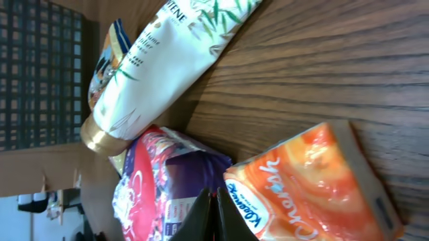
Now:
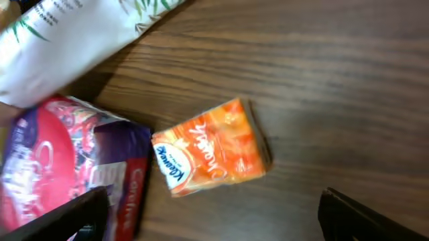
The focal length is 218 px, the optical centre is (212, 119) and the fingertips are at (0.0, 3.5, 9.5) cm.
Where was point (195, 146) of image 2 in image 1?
[267, 188]
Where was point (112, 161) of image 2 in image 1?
[187, 195]
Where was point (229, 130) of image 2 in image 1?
[312, 171]
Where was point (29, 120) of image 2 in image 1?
[131, 150]
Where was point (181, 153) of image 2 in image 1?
[253, 195]
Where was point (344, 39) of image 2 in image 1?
out of view
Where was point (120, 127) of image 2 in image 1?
[196, 158]
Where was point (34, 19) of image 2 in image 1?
[126, 64]
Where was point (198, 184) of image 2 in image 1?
[277, 237]
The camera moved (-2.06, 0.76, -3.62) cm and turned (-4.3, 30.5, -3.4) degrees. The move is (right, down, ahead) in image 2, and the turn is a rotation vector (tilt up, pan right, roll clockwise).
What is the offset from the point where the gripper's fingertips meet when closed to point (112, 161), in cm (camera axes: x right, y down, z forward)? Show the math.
Match in image 1: (187, 195)
Lens distortion: small
Without the rotation = (187, 195) rotated by (4.3, -30.5, 3.4) degrees = (45, 187)
Disparity in x = 45 − 112 = -67 px
Pixels from centre = 45 − 212 = -167 px
Depth = (focal length × move right − pixels from centre × move ahead) / disparity = (218 × (-2.06) − (-167) × (-3.62)) / (-67) = (-449.08 − 604.54) / (-67) = -1053.62 / (-67) = 15.7 cm
Right of the camera = (x − centre x) × depth / focal length = (112 − 212) × 15.7 / 218 = -7.2 cm
Down from the camera = (y − centre y) × depth / focal length = (161 − 119) × 15.7 / 218 = 3.0 cm
Offset = (right, down, depth) − fingertips = (-7.2, 3.0, 15.7) − (0.0, 3.5, 9.5) = (-7.2, -0.5, 6.2) cm
Between the fingers? no
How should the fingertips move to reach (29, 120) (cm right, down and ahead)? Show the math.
Match in image 1: (131, 150)
Lens distortion: small
Without the rotation = (131, 150) rotated by (4.3, -30.5, 3.4) degrees = (-57, 132)
Disparity in x = -57 − 29 = -86 px
Pixels from centre = -57 − 212 = -269 px
Depth = (focal length × move right − pixels from centre × move ahead) / disparity = (218 × (-2.06) − (-269) × (-3.62)) / (-86) = (-449.08 − 973.78) / (-86) = -1422.86 / (-86) = 16.5 cm
Right of the camera ≈ -14.1 cm
Down from the camera ≈ 0.0 cm
Offset = (right, down, depth) − fingertips = (-14.1, 0.0, 16.5) − (0.0, 3.5, 9.5) = (-14.1, -3.5, 7.0) cm
Between the fingers? no
